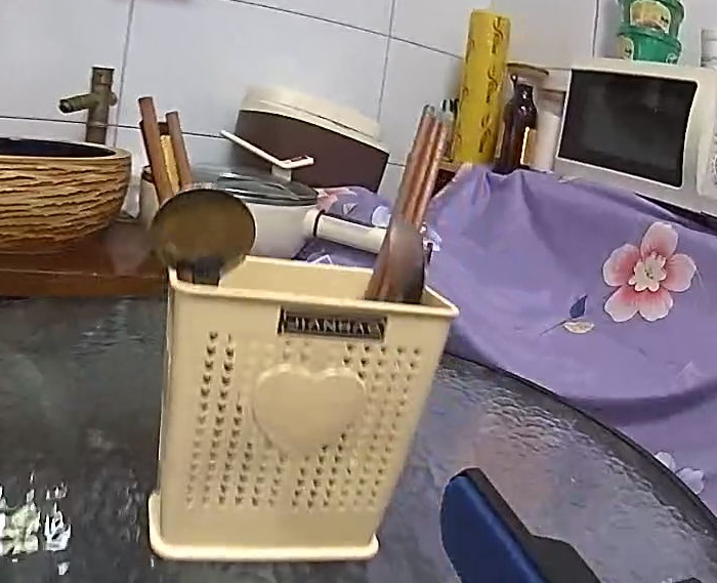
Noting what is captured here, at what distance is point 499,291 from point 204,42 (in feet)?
2.514

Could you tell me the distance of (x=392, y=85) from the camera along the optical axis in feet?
4.738

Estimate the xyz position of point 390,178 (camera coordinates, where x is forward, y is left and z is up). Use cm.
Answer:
(152.9, -8.5, 27.3)

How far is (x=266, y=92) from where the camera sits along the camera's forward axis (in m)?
1.127

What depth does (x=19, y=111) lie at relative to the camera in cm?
105.7

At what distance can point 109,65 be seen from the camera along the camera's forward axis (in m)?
1.120

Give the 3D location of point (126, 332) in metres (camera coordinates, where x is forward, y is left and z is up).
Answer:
(0.617, 0.238, -0.043)

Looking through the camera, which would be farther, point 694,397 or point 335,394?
point 694,397

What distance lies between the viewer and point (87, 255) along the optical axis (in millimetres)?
849

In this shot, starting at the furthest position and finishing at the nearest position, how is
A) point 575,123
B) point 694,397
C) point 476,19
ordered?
point 476,19
point 575,123
point 694,397

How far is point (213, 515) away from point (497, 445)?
0.307m

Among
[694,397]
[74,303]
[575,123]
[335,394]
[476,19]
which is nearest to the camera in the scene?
[335,394]

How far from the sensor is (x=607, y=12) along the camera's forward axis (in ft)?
4.004

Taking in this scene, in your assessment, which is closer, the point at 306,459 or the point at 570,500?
the point at 306,459

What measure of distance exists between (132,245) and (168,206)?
73.4cm

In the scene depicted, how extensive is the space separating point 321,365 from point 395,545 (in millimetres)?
150

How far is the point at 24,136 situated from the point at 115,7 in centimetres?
32.0

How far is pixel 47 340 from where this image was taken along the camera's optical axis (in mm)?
551

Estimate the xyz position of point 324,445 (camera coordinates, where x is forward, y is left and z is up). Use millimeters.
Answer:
(314, 16, -78)

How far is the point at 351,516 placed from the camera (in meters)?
0.339

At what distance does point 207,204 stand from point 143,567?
0.193 m

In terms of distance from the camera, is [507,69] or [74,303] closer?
[74,303]

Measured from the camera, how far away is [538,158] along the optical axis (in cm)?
126.2
